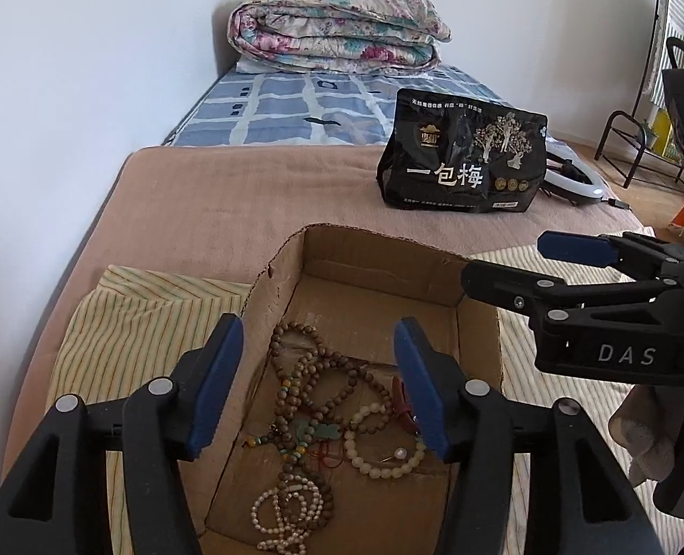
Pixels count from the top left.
> What's the depth of the spot at pixel <364, 127> in this frame? Reply in plain English.
Around 60.6 centimetres.
> What's the depth of the spot at pixel <338, 35> in this frame? Reply in plain English.
Around 85.5 centimetres.
> What's the depth of the spot at pixel <336, 404> in this frame? Reply in plain English.
Around 23.3 centimetres.
